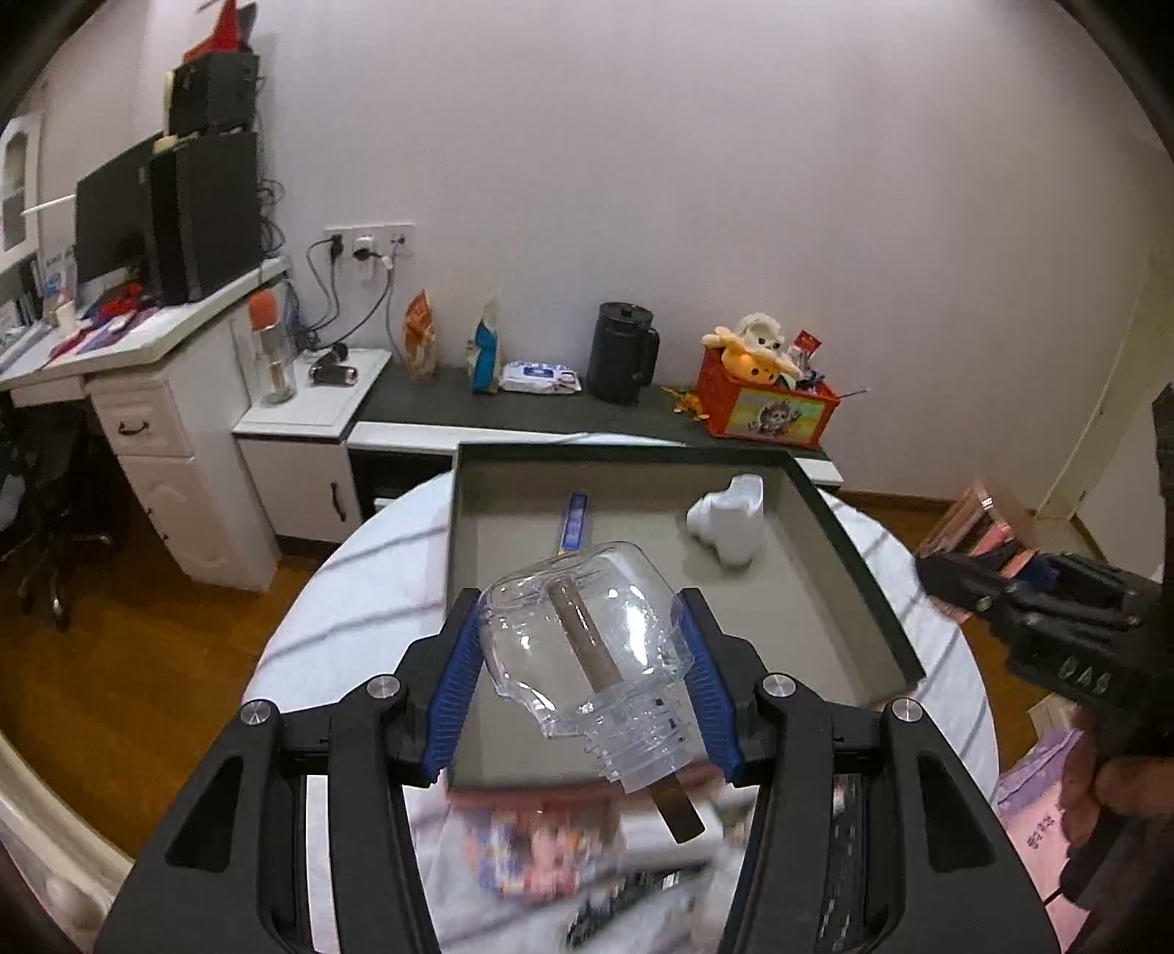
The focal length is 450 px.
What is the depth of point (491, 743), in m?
0.209
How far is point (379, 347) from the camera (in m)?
1.103
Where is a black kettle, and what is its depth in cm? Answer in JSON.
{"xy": [625, 346], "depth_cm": 98.9}
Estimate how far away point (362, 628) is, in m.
0.249
